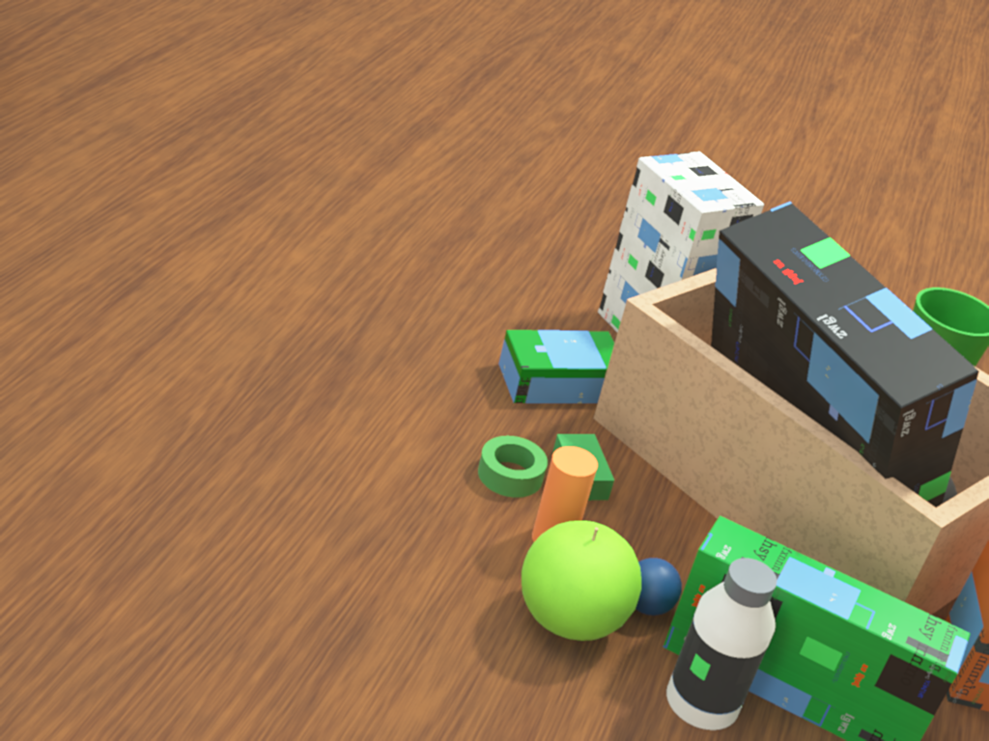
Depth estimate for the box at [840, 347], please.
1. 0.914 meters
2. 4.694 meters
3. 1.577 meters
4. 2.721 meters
1.
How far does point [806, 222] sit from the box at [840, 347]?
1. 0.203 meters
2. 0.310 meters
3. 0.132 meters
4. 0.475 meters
3.
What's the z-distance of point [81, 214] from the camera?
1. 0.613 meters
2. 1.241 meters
2.
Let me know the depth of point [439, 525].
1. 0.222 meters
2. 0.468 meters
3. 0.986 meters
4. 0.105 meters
3.
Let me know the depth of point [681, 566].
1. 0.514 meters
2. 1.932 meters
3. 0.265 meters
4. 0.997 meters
4.
